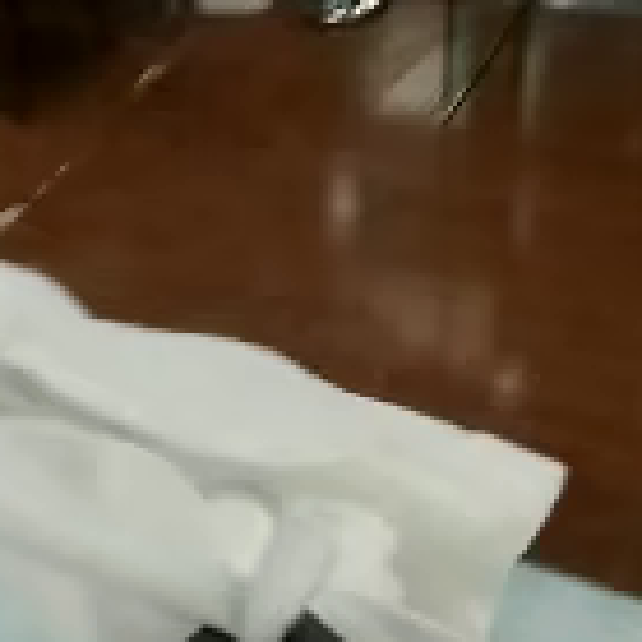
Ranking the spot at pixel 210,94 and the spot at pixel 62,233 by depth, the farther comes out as the spot at pixel 210,94.
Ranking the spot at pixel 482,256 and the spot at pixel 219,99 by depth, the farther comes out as the spot at pixel 219,99.
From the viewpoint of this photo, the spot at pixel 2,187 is 1.23 m away.
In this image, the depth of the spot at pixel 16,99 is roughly 1.38 m.
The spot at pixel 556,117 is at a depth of 1.22 m.
